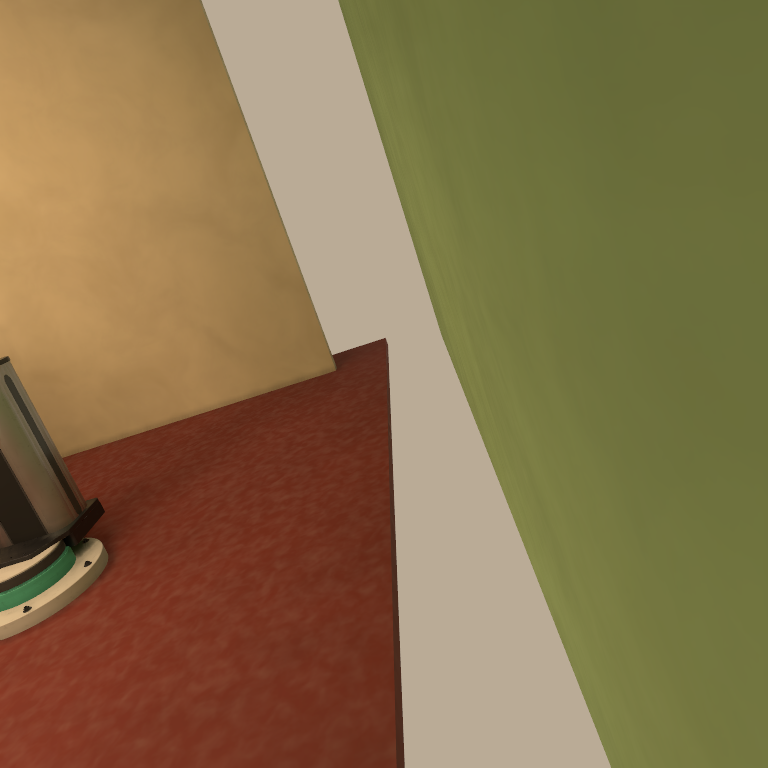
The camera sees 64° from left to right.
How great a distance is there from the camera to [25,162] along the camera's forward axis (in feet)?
10.381

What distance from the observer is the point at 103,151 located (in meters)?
3.149

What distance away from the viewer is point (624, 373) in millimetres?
227

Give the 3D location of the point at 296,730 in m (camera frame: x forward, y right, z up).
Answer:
(1.165, -0.165, -0.654)

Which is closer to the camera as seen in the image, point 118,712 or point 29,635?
point 118,712

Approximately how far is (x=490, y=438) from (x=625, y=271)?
4.233 ft

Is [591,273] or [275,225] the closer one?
[591,273]

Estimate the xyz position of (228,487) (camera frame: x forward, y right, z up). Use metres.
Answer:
(2.401, -0.605, -0.403)

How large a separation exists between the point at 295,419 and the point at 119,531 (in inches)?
35.89

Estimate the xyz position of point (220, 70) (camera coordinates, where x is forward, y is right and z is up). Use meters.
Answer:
(3.036, -0.804, 1.542)

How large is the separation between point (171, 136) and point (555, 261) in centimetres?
330.0

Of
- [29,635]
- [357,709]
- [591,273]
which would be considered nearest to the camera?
[591,273]

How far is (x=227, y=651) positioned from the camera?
1.454 meters

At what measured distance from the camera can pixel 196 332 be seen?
3.443 meters

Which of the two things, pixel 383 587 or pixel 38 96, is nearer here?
pixel 383 587

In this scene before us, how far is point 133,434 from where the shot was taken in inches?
143.00

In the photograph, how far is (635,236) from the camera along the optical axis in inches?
6.90

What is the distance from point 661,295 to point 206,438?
122.03 inches

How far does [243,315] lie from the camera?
341.5cm

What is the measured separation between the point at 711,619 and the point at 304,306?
3272mm

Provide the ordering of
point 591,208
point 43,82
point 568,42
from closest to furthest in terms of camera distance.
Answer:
point 568,42
point 591,208
point 43,82

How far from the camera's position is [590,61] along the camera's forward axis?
168mm

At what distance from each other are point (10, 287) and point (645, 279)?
3852mm
